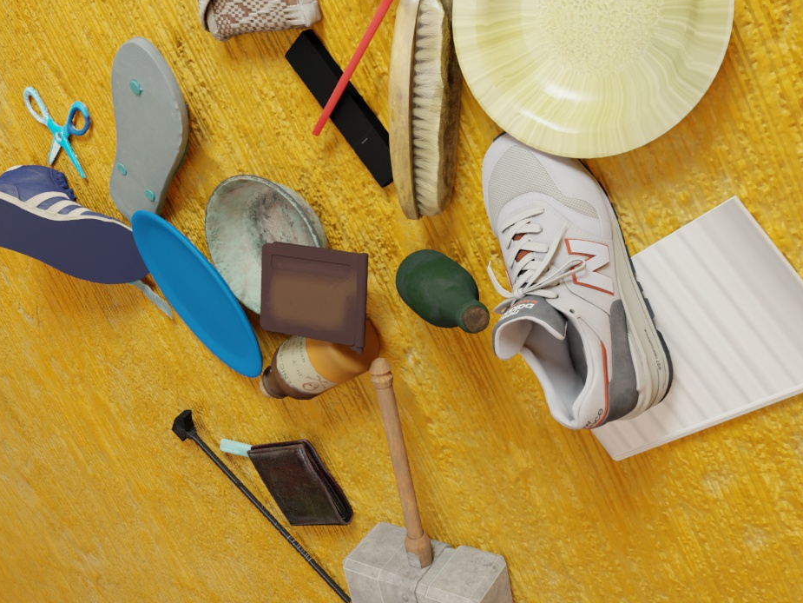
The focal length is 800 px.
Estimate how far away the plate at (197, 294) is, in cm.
88.4
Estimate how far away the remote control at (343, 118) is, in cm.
70.2
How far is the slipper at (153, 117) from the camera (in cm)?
85.9
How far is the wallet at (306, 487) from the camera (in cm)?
95.3
